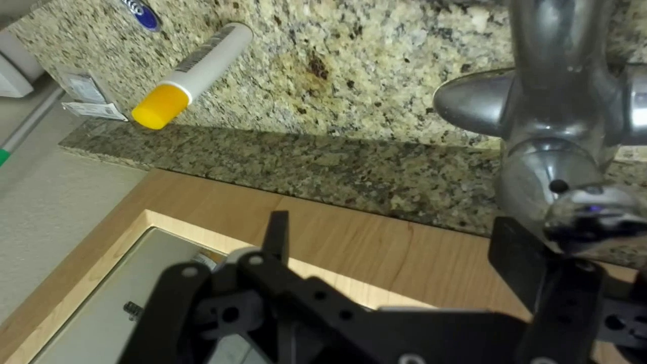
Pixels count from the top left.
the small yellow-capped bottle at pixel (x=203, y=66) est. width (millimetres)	28
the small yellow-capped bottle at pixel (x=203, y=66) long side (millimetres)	117
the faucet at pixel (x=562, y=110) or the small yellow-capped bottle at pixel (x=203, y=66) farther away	small yellow-capped bottle
